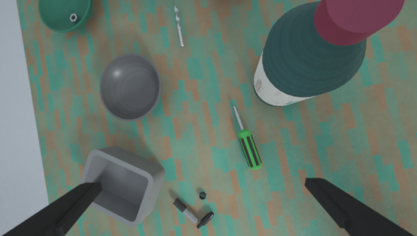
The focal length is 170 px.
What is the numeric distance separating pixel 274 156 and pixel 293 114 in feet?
0.21

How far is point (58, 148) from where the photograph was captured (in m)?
0.31

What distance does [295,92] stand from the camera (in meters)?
0.13

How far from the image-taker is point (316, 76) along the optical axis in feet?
0.36

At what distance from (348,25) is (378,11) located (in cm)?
1.2

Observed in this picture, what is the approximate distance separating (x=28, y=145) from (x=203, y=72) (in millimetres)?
1640

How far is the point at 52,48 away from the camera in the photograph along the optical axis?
1.029 feet

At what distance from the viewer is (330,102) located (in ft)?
0.76

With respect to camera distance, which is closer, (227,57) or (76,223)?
(227,57)

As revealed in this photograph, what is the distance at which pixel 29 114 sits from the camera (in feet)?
4.07

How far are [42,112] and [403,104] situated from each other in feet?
1.84

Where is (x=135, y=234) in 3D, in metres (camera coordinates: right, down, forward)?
(-0.119, 0.189, 0.280)

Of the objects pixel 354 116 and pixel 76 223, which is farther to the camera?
pixel 76 223

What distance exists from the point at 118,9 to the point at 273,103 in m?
0.30

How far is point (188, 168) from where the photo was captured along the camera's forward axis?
0.871 ft

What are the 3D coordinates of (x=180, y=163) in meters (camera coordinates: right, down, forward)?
(-0.042, 0.070, 0.268)

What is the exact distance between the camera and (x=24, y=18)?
0.33 metres

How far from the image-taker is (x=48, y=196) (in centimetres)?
31.2

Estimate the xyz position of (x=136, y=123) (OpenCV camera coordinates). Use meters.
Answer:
(-0.119, 0.008, 0.282)

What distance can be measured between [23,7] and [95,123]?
0.27 metres
